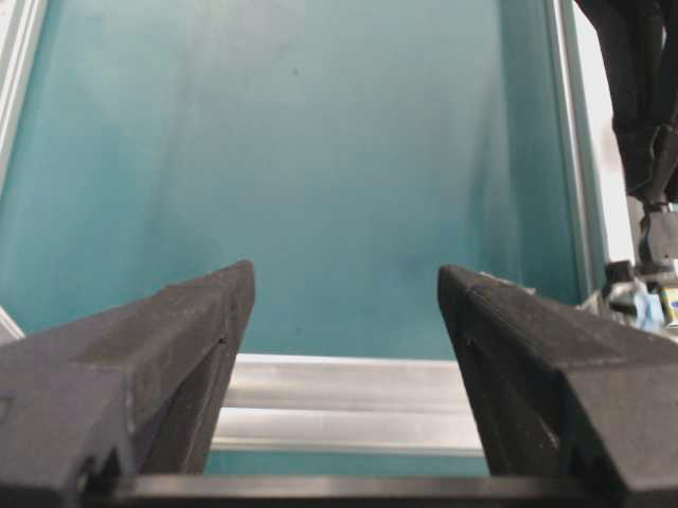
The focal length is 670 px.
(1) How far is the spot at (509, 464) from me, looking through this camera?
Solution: Estimated at 12.4 cm.
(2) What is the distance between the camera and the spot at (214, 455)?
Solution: The camera is 24.3 cm from the spot at (214, 455).
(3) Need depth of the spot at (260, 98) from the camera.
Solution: Roughly 29.7 cm from the viewpoint.
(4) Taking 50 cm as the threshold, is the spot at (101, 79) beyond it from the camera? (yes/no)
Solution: no
